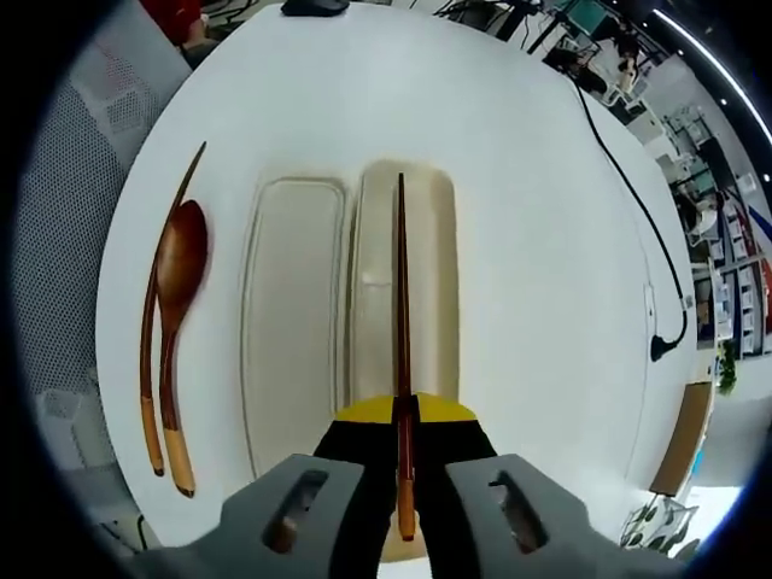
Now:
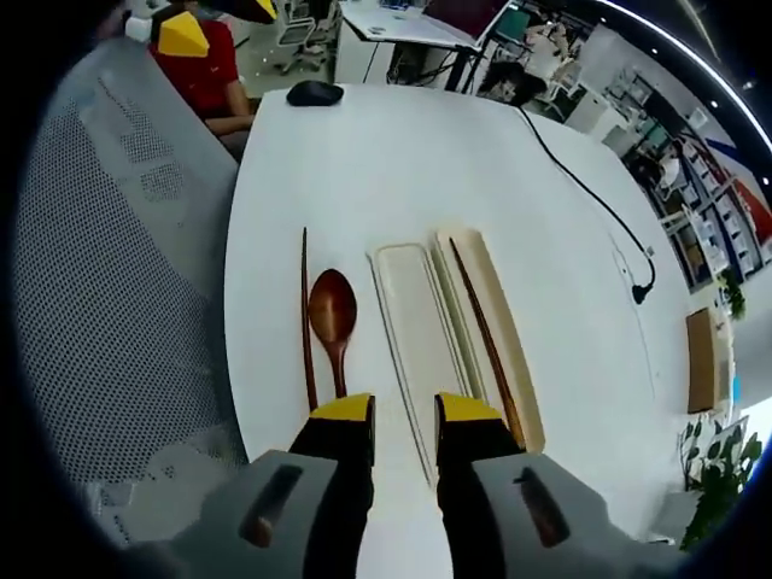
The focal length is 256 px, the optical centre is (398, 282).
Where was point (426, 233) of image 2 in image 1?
[362, 169]
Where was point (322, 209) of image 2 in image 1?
[239, 119]
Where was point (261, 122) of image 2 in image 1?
[242, 30]
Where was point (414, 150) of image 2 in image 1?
[408, 68]
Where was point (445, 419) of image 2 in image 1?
on the gripper
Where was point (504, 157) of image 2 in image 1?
[539, 115]
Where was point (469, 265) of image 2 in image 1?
[414, 235]
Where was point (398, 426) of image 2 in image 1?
[229, 445]
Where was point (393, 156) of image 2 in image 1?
[373, 68]
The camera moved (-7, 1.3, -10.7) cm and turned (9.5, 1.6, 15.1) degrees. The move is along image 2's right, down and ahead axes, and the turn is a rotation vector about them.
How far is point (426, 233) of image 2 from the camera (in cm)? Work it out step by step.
Same point in image 1: (362, 169)
Lens distortion: too large to triangulate
Depth ≈ 26.9 cm
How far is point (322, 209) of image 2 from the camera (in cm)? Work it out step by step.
Same point in image 1: (239, 119)
Lens distortion: too large to triangulate
Depth ≈ 25.6 cm
